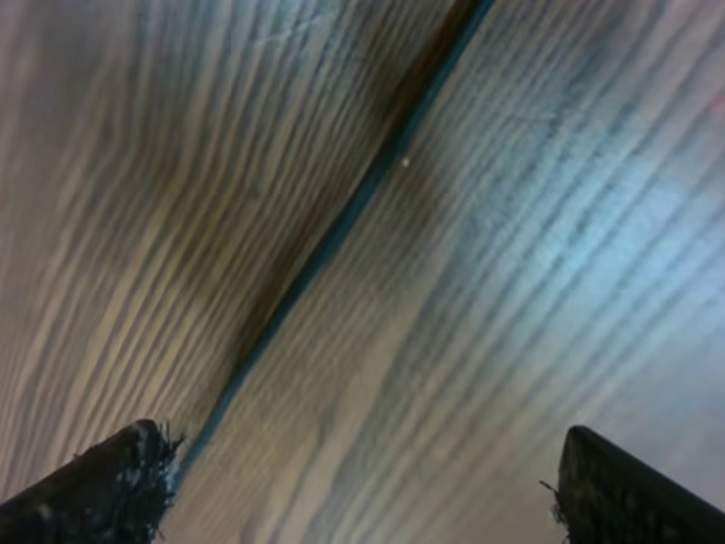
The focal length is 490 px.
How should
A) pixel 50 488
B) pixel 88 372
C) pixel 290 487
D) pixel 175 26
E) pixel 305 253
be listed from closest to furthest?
pixel 50 488, pixel 175 26, pixel 305 253, pixel 88 372, pixel 290 487

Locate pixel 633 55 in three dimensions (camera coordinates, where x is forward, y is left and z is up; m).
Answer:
(0.108, -0.061, 0.049)

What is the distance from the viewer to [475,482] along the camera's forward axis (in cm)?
18.2

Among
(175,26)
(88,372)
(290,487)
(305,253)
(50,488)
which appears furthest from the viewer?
(290,487)

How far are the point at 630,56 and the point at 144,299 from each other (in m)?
0.142

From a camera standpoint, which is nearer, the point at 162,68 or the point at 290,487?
the point at 162,68

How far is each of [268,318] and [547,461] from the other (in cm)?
11.3

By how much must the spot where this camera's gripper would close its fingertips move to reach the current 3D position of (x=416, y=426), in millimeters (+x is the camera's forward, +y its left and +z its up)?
(73, -17, -19)

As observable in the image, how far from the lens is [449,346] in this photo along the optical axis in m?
0.151

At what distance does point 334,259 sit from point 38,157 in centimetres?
7.9

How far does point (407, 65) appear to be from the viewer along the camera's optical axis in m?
0.111

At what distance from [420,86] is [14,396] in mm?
165

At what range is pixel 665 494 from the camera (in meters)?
0.066

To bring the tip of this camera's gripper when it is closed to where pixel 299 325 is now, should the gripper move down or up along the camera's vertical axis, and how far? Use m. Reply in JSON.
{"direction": "up", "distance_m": 0.018}

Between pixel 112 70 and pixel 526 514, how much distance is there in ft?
0.663

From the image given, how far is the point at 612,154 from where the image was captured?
0.120 metres

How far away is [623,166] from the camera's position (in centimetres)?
12.1

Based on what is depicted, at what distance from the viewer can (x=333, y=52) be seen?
4.34 inches

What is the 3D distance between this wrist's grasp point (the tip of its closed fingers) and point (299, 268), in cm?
5.9

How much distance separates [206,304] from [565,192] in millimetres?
105

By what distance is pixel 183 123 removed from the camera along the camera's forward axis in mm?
119

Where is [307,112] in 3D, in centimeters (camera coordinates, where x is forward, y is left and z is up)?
(11.7, 1.3, 3.8)

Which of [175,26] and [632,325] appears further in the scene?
[632,325]

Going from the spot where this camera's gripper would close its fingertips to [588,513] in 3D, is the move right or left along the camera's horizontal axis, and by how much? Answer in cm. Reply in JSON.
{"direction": "right", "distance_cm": 3.7}

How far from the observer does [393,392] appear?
0.525 ft

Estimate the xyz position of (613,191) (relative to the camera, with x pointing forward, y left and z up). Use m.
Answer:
(0.124, -0.065, 0.021)

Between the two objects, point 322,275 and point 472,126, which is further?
point 322,275
